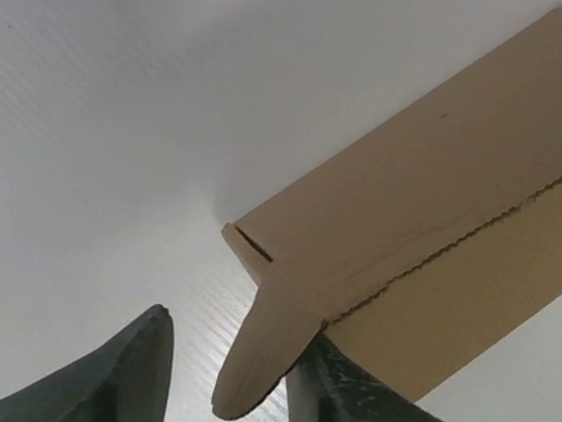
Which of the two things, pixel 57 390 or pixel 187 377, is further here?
pixel 187 377

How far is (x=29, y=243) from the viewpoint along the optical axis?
0.230m

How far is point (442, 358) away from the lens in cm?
15.5

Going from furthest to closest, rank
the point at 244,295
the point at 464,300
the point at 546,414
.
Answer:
the point at 546,414 > the point at 244,295 > the point at 464,300

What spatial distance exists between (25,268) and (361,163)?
14.3 cm

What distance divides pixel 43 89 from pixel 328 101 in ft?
0.379

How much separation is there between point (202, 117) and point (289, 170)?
0.043 m

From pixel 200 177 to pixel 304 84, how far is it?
5.8 cm

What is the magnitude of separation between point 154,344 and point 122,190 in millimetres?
126

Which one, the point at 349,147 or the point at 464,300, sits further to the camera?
the point at 349,147

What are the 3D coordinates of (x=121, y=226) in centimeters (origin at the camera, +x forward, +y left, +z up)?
(23.6, 6.7, -0.7)

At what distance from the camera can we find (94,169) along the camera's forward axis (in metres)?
0.231

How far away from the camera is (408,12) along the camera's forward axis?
24.7 centimetres

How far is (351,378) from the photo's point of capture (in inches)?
3.76

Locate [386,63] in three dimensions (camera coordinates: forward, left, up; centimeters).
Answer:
(24.8, -4.4, 6.2)

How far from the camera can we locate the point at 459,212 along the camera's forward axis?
0.151 metres

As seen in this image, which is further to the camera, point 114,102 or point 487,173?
point 114,102

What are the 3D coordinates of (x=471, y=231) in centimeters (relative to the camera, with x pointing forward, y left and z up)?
(14.0, -4.6, -0.5)

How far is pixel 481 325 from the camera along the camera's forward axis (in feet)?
0.508

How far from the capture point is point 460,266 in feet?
0.467

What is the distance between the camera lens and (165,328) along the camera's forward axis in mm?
135

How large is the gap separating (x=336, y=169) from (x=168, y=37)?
85 mm

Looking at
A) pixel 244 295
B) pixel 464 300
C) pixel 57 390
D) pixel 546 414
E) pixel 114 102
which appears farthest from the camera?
pixel 546 414
